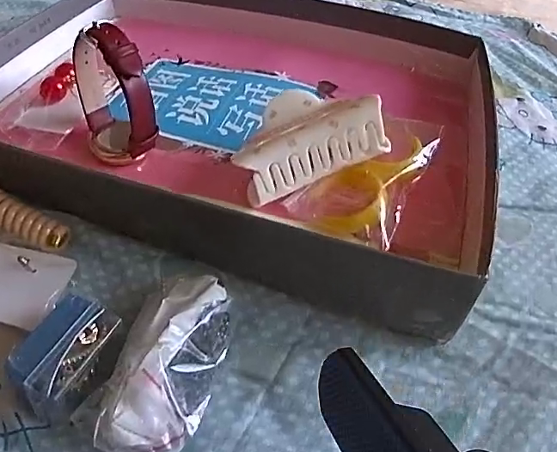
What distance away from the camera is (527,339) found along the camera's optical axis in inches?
8.41

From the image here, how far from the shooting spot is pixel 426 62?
0.356 m

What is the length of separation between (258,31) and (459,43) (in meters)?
0.150

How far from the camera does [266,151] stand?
23.2cm

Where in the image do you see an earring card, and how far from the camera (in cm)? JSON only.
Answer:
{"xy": [2, 285], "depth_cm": 20.2}

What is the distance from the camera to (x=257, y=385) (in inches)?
7.80

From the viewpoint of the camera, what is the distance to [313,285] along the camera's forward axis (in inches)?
8.37

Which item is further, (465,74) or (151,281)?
(465,74)

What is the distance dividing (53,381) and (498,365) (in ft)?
0.579

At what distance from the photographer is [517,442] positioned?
0.182 metres

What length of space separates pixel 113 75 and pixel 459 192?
0.625 ft

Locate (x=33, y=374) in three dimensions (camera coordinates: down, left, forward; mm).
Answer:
(52, 80, 160)

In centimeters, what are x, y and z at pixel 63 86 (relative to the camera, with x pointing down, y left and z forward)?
(-8.5, 12.6, 28.8)

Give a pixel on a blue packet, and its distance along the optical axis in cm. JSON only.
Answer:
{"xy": [62, 358], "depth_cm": 16.8}

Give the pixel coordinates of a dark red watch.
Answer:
(118, 92)

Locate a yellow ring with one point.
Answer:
(354, 191)

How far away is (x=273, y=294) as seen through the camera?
22.4 cm

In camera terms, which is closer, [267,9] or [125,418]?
[125,418]

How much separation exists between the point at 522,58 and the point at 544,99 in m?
0.054

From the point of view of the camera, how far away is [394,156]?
255mm

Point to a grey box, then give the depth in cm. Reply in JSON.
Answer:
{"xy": [204, 238], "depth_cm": 21.4}

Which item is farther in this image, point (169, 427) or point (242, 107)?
point (242, 107)

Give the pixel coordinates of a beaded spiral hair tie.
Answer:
(15,212)
